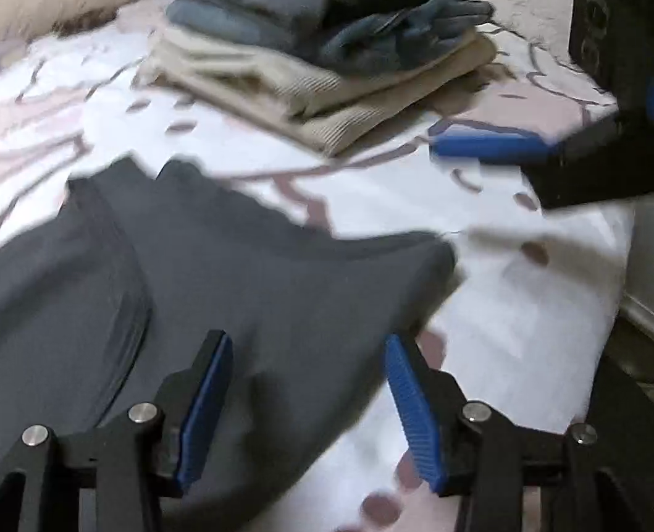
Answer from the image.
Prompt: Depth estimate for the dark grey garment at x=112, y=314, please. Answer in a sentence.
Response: The dark grey garment at x=112, y=314 lies at roughly 15 cm from the camera.

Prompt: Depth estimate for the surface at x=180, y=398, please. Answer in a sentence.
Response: The surface at x=180, y=398 lies at roughly 9 cm from the camera.

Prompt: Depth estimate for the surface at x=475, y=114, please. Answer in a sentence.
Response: The surface at x=475, y=114 lies at roughly 29 cm from the camera.

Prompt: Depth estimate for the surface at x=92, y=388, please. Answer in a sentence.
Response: The surface at x=92, y=388 lies at roughly 12 cm from the camera.

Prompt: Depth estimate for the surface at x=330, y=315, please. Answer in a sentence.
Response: The surface at x=330, y=315 lies at roughly 15 cm from the camera.

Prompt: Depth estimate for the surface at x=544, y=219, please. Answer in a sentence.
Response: The surface at x=544, y=219 lies at roughly 20 cm from the camera.

